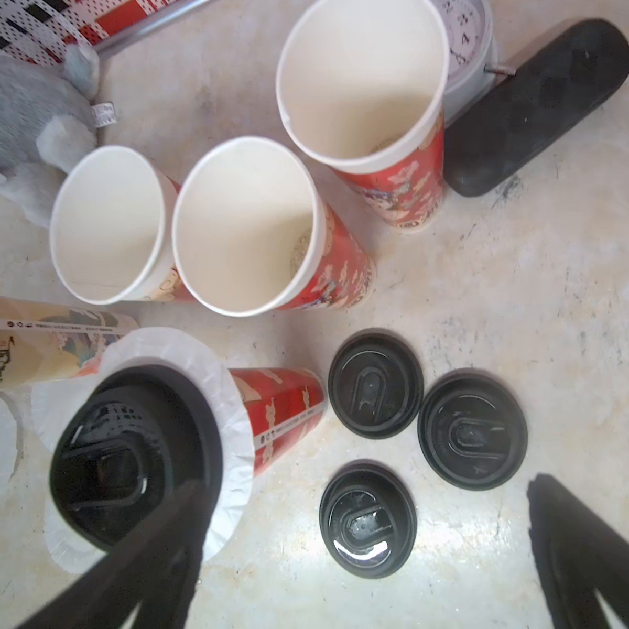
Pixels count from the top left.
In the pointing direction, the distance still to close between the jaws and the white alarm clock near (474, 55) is 274 mm.
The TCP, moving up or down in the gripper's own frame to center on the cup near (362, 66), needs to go 114 mm up.
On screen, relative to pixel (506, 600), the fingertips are higher.
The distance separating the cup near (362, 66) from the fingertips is 210 mm.
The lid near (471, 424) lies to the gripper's right.
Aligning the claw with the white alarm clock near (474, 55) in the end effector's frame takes 85 mm to the right and 131 mm up.
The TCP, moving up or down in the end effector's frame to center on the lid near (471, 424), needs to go 121 mm down.
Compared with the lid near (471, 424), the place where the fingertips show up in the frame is lower.
